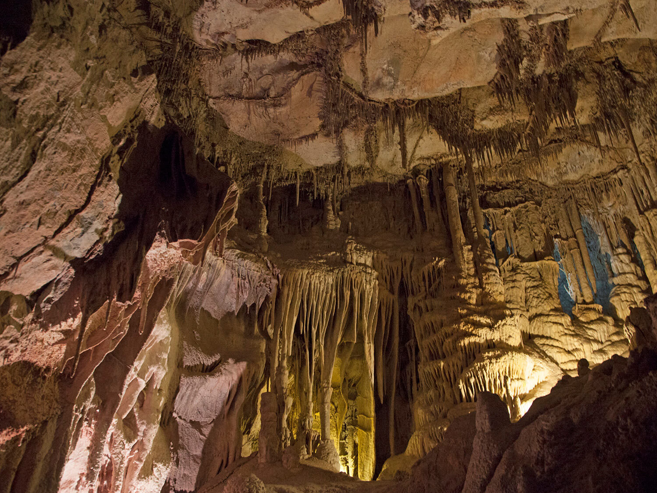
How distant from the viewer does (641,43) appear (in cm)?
713

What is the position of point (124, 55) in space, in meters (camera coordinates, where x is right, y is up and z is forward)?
(-1.80, 1.69, 4.46)

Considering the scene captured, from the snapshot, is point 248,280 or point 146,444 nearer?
point 146,444

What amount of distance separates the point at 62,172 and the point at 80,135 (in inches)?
14.1

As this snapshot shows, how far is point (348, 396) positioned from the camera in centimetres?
1080

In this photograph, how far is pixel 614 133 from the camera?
8835 millimetres

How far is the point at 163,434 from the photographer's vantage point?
724 cm

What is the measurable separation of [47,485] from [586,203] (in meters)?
10.7

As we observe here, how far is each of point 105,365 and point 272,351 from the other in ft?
11.3

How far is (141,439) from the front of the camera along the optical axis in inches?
261

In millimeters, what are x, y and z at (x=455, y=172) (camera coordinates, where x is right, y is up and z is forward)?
(2672, 1552, 10008)

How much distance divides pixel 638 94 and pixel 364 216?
216 inches

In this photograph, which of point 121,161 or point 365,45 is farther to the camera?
point 365,45

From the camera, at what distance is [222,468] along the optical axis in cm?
759

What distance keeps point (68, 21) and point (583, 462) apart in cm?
469

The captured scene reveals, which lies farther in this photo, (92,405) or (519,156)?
(519,156)

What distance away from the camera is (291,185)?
34.5 feet

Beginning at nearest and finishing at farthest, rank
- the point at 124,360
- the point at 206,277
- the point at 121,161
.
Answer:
1. the point at 121,161
2. the point at 124,360
3. the point at 206,277

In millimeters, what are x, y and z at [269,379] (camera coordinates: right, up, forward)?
(-1018, -2345, 8646)

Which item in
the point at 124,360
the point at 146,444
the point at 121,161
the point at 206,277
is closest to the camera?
the point at 121,161

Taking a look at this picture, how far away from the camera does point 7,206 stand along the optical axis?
3638 millimetres

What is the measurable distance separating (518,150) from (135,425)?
26.5 ft

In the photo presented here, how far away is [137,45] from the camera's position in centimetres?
449
